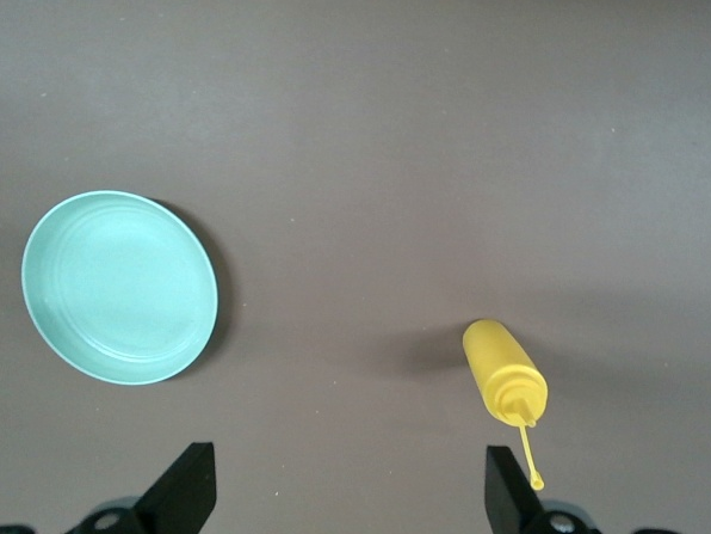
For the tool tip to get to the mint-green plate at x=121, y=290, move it 26.1 centimeters left, 1.9 centimeters up and 32.1 centimeters forward.
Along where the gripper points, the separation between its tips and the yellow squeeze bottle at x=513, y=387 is 16.5 centimeters.
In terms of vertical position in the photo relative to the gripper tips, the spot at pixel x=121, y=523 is further down.
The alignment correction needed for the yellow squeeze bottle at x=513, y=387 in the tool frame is 10.5 centimeters right and 3.2 centimeters down.
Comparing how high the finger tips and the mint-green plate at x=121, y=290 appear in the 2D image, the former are lower.
